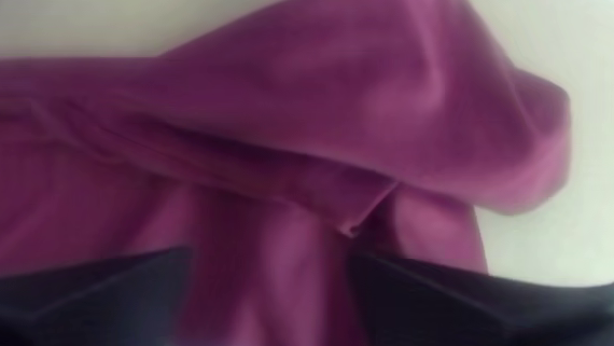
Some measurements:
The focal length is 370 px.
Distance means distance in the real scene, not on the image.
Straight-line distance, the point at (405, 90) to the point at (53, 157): 16.8cm.
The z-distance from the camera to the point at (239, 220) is 12.9cm.
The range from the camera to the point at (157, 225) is 13.3cm.
